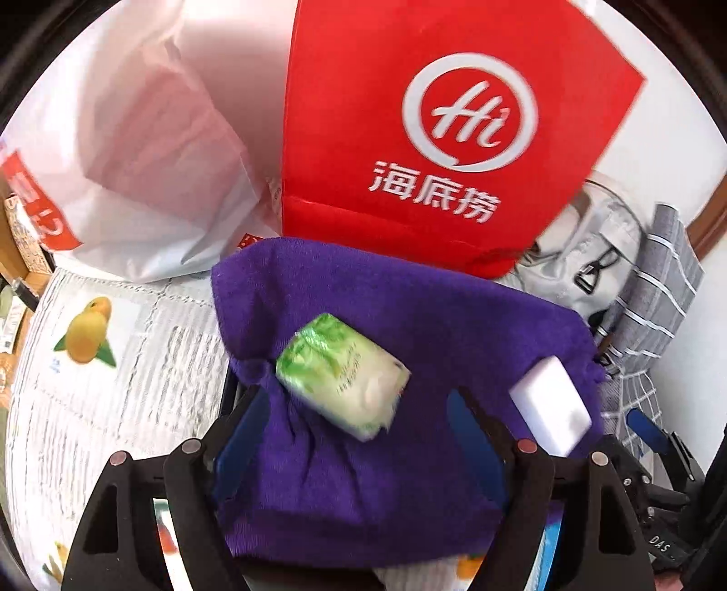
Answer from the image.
[request] Pick the green tissue pack as your reference: is the white plastic bag @ (160,167) to the left or to the right in the frame?
[reply] left
[request] which way does the purple towel @ (321,497) move in the image to get to the white plastic bag @ (160,167), up or down?
[reply] up
[request] I'm trying to figure out the layout here. Is the white plastic bag @ (160,167) on the left or the right of the red paper bag @ (443,130) in the photo?
[reply] left
